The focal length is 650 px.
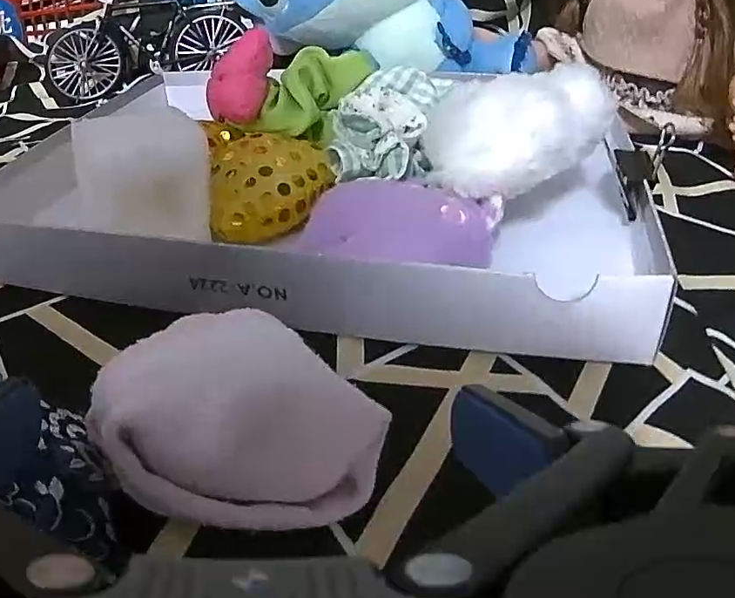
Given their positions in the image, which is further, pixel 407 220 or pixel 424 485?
pixel 407 220

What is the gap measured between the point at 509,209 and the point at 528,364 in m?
0.098

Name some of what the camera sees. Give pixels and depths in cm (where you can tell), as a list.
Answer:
- white cardboard tray [399,296]: 21.5 cm
- purple pouch [399,222]: 23.2 cm
- yellow sequin ball [259,187]: 26.7 cm
- dark blue patterned cloth [50,458]
- folded pink-lilac cloth [238,423]

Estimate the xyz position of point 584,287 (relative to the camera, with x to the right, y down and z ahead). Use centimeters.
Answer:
(6.9, -0.3, 19.9)

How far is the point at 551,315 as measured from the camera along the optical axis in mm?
207

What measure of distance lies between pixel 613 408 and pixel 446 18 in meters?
0.285

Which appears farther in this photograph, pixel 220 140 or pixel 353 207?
pixel 220 140

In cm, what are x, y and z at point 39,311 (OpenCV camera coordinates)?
(-13.6, 0.7, 24.8)

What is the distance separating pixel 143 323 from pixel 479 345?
0.127m

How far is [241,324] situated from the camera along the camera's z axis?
0.546ft

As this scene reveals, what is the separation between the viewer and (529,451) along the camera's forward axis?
0.333ft

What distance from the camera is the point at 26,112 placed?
0.475 m

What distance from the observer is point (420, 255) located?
0.732ft

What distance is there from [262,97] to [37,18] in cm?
37.4

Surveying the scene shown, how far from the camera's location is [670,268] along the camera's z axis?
0.197 meters

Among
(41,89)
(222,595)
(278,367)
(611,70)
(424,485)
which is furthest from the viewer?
(41,89)

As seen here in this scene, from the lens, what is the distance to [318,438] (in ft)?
0.507

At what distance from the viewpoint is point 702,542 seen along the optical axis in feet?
0.202
